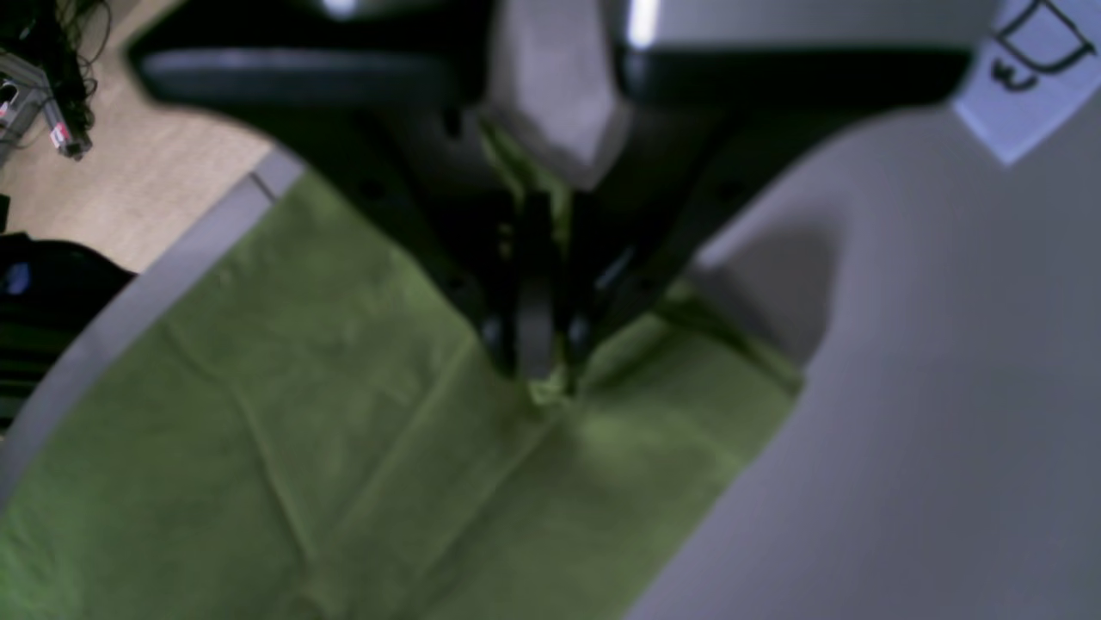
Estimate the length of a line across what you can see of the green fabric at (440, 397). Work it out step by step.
Actual size ≈ 23.3 cm
Opposite edges: (84, 397), (792, 397)
Apparent size = 792 - 84 = 708 px
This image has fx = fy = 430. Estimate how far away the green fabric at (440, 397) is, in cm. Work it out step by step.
Depth = focal length · actual size / apparent size = 430 · 23.3 / 708 = 14.2 cm
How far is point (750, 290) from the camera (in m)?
0.127
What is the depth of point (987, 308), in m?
0.115
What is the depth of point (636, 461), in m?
0.125
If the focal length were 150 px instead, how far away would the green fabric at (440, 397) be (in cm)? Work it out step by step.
Depth = focal length · actual size / apparent size = 150 · 23.3 / 708 = 4.9 cm
